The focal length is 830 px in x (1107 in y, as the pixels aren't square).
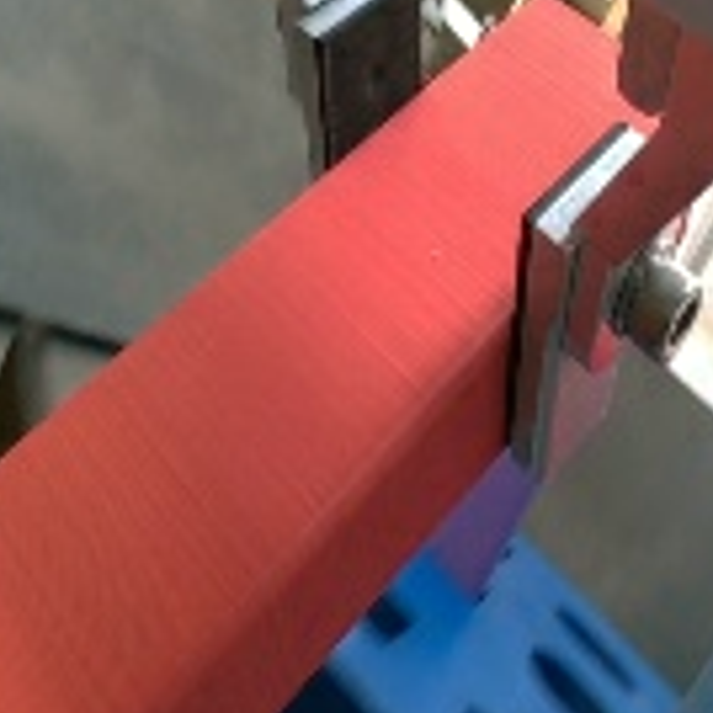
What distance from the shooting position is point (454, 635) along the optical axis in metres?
0.270

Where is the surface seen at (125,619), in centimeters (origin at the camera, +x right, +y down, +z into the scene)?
(-2.8, 2.4, 10.2)

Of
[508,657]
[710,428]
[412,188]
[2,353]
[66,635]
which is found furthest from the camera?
[710,428]

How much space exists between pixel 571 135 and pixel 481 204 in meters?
0.019

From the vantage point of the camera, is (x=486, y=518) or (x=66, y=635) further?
(x=486, y=518)

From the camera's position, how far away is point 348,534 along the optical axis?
0.362ft

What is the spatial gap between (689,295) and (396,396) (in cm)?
4.1

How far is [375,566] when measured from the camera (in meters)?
0.119

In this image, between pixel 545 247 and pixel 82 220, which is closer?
pixel 545 247

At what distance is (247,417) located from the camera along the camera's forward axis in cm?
11.4

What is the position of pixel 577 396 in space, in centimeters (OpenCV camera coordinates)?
(3.4, 0.5, 12.7)

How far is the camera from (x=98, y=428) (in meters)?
0.116

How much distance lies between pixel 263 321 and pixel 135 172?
336 millimetres

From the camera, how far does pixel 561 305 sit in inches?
4.41

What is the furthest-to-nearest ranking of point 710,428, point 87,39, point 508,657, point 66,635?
point 710,428 > point 87,39 > point 508,657 > point 66,635

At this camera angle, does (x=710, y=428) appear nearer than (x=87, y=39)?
No

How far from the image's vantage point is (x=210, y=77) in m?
0.504

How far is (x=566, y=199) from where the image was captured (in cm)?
11.0

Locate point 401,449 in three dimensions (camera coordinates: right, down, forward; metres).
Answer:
(0.006, 0.009, 0.111)

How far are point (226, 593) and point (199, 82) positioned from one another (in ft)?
1.384

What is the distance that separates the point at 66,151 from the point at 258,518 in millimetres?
329

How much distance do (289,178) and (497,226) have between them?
44.5 centimetres

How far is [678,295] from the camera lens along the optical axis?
0.368ft
